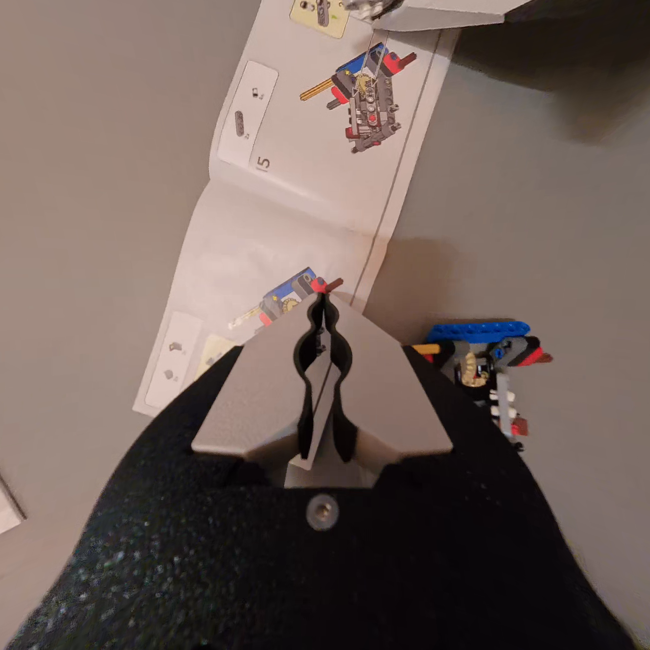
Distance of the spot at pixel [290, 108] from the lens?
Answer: Its depth is about 14.6 centimetres.
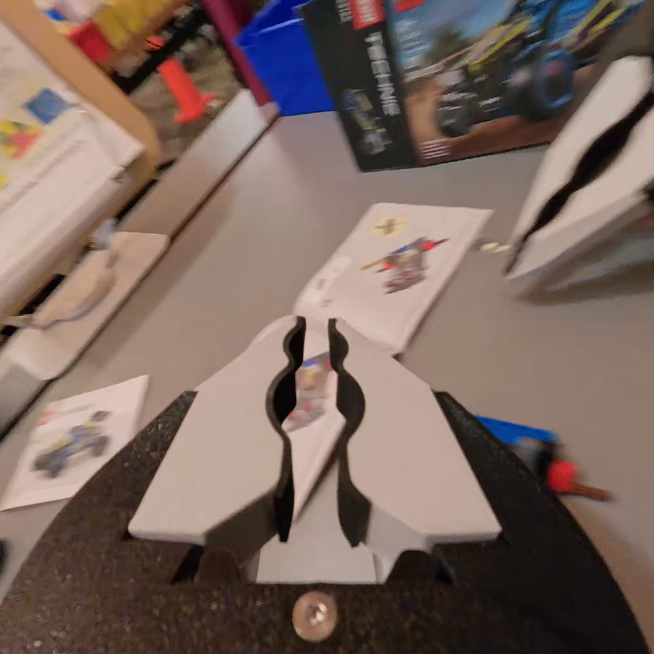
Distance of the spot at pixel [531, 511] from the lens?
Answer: Its depth is about 6.6 centimetres.
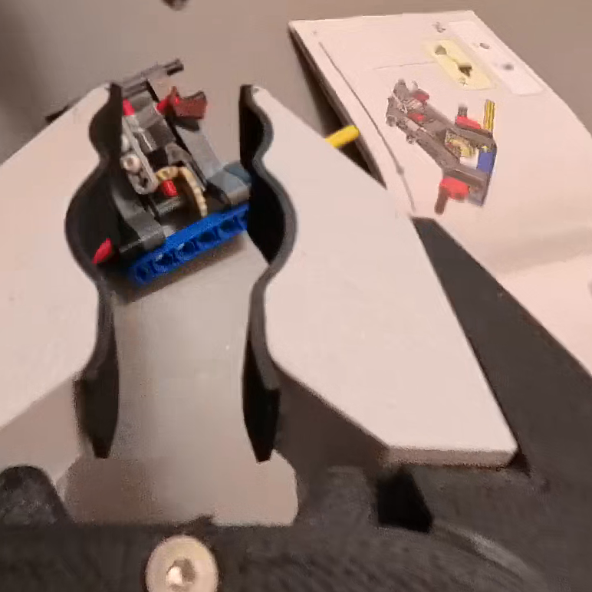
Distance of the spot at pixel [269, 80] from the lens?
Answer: Its depth is about 25.5 centimetres.
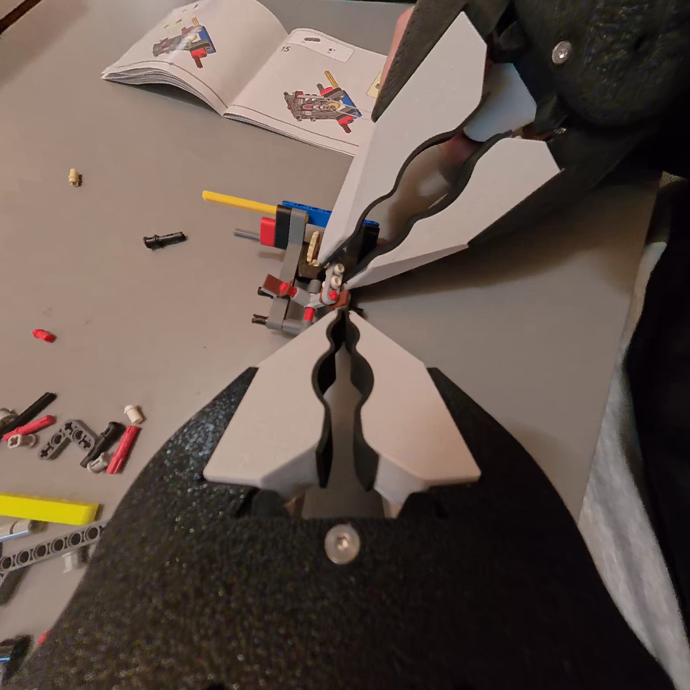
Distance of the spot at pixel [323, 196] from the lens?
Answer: Its depth is about 19.4 centimetres.
